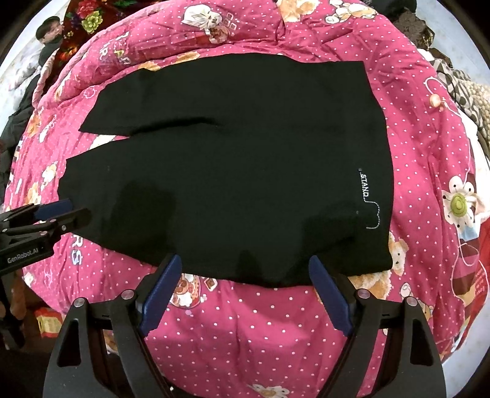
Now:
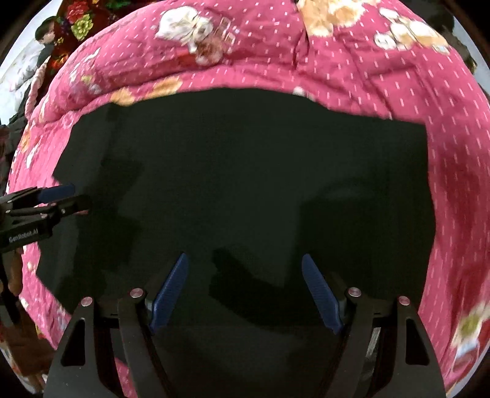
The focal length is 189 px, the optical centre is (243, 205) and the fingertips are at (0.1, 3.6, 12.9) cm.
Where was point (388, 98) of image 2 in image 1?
[337, 52]
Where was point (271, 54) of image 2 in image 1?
[260, 35]
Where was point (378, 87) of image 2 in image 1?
[331, 47]
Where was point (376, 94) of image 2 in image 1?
[330, 51]
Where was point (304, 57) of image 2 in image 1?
[283, 36]
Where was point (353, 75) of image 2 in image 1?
[314, 43]
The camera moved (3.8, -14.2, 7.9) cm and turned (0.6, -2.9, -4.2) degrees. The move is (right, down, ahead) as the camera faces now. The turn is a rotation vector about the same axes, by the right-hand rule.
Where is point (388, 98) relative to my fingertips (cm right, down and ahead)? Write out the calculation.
In image 1: (337, 52)
Lens distortion: too large to triangulate
Depth ≈ 13.9 cm
Right of the camera ≈ 16.4 cm
Down from the camera ≈ -12.0 cm
From the fingertips = (right, down, depth) − fingertips = (16.4, -12.0, 13.9) − (0.1, 3.6, 12.9) = (16.3, -15.6, 1.0) cm
Between the fingers? no
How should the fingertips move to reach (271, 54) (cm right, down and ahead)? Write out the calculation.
In image 1: (260, 35)
Lens distortion: too large to triangulate
Depth ≈ 19.9 cm
Right of the camera ≈ 3.8 cm
Down from the camera ≈ -21.2 cm
From the fingertips = (right, down, depth) − fingertips = (3.8, -21.2, 19.9) − (0.1, 3.6, 12.9) = (3.7, -24.8, 7.0) cm
Between the fingers? no
